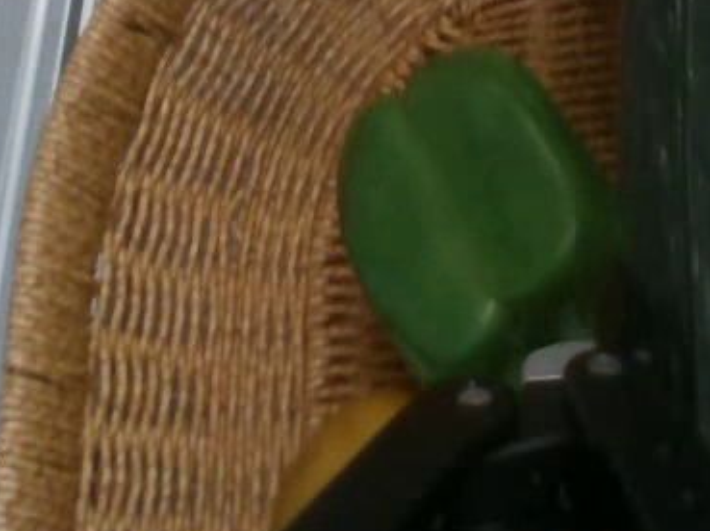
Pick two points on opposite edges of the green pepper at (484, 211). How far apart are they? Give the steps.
Physical size ≈ 6.0 cm
Endpoints: (365, 287), (585, 149)
Size in the image = √((585 - 365)² + (287 - 149)²) = 260 px
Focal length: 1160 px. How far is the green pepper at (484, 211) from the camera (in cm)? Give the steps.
Depth = focal length · physical size / size in the image = 1160 · 6.0 / 260 = 26.8 cm
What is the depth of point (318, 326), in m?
0.33
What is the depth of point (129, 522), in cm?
29.5
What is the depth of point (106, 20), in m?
0.32
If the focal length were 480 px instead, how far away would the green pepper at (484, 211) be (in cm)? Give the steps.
Depth = focal length · physical size / size in the image = 480 · 6.0 / 260 = 11.1 cm
